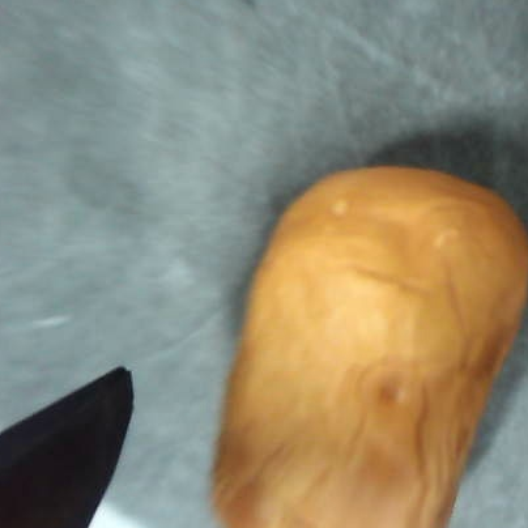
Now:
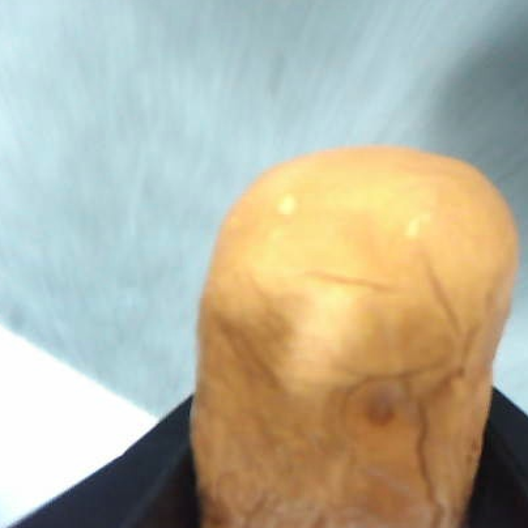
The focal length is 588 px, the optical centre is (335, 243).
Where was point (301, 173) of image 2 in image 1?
moved
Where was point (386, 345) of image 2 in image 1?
moved
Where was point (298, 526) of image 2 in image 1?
moved
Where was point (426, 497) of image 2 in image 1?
moved
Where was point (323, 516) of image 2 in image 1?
moved
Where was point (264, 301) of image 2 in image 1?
moved
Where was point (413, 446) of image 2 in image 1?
moved
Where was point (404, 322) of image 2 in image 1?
moved
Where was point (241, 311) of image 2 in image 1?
moved
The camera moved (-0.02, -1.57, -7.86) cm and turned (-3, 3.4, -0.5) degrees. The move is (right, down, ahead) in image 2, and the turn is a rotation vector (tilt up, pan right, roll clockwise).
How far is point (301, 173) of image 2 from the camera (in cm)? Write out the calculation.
In image 1: it moved, so can't triangulate
Depth ~ 8.2 cm
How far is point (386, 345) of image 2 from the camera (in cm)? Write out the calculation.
In image 1: it moved, so can't triangulate
Depth ~ 7.0 cm
